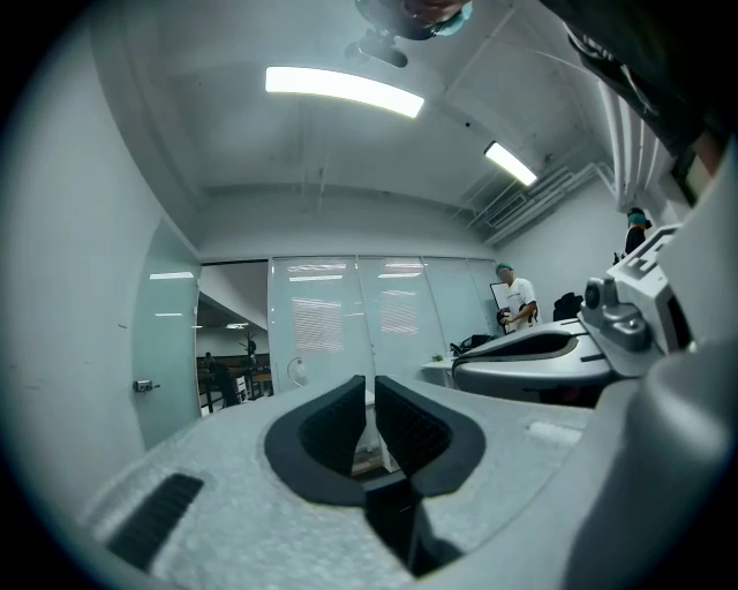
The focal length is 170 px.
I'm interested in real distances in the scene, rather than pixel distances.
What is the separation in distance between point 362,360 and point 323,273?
1083 millimetres

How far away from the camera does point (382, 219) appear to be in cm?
245.6

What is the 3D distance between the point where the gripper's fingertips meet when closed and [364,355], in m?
1.855

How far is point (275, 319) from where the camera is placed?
5.601ft

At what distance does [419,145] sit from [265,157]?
1.800 meters

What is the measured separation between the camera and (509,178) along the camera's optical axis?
201.7cm

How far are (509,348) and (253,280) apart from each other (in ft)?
8.316

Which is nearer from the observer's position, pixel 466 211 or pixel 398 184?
pixel 398 184

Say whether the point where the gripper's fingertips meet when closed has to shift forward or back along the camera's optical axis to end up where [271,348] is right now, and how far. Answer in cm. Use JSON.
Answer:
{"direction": "forward", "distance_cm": 150.5}

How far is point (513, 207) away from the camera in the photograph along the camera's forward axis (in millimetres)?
2264

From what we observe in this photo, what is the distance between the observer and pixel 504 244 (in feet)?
9.754

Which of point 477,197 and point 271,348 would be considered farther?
point 477,197

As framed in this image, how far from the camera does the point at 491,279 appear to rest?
287.7 centimetres

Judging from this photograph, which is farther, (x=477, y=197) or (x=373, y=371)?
(x=477, y=197)

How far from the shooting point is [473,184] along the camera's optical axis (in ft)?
7.298

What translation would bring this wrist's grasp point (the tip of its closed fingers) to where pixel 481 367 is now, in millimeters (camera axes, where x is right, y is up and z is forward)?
(66, 4, -11)

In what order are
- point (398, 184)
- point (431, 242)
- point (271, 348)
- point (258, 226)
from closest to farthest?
1. point (271, 348)
2. point (258, 226)
3. point (398, 184)
4. point (431, 242)

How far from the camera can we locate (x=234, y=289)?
2114 mm

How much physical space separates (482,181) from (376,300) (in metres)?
2.483

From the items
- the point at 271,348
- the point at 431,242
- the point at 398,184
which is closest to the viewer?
the point at 271,348

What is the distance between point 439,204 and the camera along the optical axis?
2.933m

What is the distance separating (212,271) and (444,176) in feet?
10.962

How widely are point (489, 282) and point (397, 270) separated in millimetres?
1915

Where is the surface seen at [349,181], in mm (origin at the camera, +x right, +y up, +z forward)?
(-260, 1514, 2098)

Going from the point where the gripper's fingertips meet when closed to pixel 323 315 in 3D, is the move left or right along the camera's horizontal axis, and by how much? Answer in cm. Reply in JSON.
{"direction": "left", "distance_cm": 51.0}

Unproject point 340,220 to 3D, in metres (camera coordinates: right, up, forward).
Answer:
(-0.389, 0.997, 2.251)

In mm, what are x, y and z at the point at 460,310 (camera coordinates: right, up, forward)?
(1367, -255, 2421)
